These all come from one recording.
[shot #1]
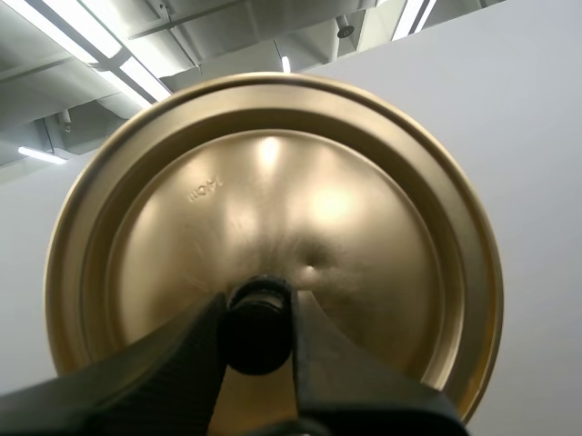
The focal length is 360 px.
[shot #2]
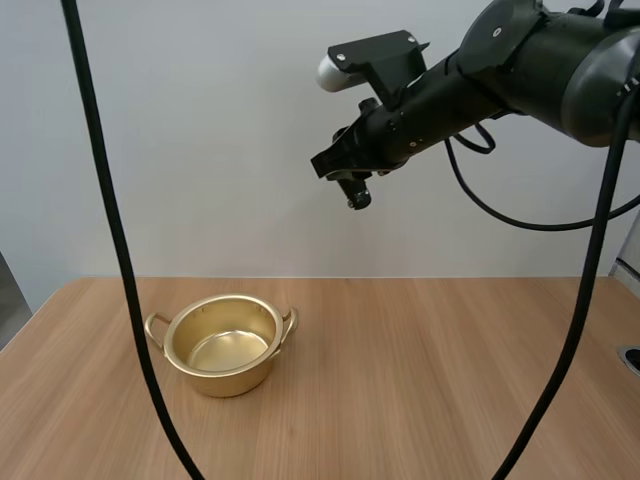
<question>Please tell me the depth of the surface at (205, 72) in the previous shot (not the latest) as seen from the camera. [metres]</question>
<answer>2.73 metres.</answer>
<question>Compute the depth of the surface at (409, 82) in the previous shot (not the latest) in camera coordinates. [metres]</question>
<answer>0.41 metres.</answer>
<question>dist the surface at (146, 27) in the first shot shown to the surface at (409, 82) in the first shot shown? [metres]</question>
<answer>2.19 metres.</answer>
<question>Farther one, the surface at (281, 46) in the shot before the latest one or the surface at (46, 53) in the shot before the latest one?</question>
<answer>The surface at (281, 46) in the shot before the latest one.</answer>
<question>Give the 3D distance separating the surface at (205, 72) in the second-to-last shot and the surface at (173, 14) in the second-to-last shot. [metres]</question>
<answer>0.71 metres.</answer>
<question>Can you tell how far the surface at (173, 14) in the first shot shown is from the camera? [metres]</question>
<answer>2.02 metres.</answer>
